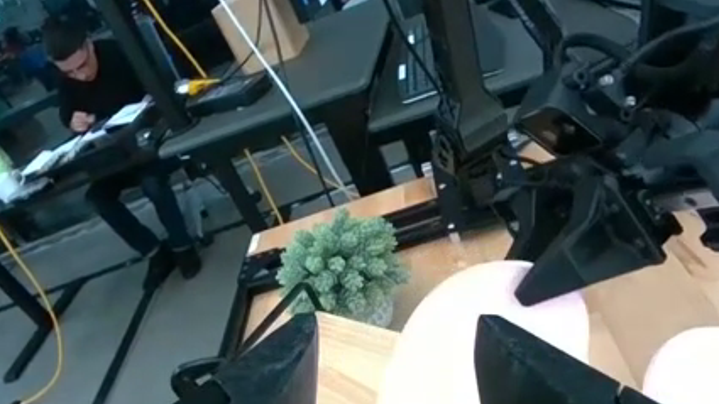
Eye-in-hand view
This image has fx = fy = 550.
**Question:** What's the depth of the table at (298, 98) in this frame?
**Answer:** Around 105.5 cm.

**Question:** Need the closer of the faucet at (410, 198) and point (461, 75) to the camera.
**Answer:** I don't see the faucet anywhere in the frame.

